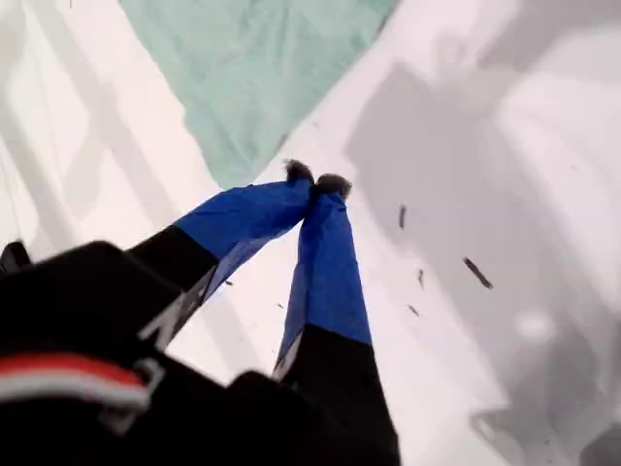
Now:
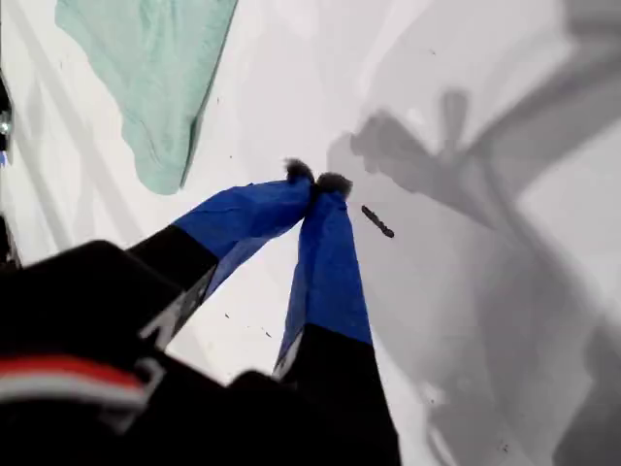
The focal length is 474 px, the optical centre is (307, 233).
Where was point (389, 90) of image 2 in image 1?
[546, 179]
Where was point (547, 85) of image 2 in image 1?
out of view
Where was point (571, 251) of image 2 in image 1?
out of view
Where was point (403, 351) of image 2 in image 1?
[492, 374]
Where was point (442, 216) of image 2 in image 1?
[567, 286]
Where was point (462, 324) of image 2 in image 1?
[557, 365]
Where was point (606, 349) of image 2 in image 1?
out of view
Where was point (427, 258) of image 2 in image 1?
[541, 312]
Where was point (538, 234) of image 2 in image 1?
out of view
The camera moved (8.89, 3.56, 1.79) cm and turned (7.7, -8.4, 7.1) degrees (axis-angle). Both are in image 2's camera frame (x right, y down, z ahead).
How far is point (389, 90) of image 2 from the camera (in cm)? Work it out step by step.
In image 1: (546, 179)
Lens distortion: small
With the camera's turn undone = (546, 179) rotated by (-7.7, 8.4, -7.1) degrees = (632, 205)
Shift in x = 632 - 389 = 243 px
Pixels from centre = 632 - 307 = 325 px
Depth = (focal length × move right - pixels from centre × move ahead) / shift = (474 × 8.89 - 325 × 1.79) / 243 = (4213.86 - 581.75) / 243 = 3632.11 / 243 = 14.9 cm
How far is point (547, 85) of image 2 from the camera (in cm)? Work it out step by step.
In image 1: out of view, so can't triangulate
Depth ≈ 11.9 cm
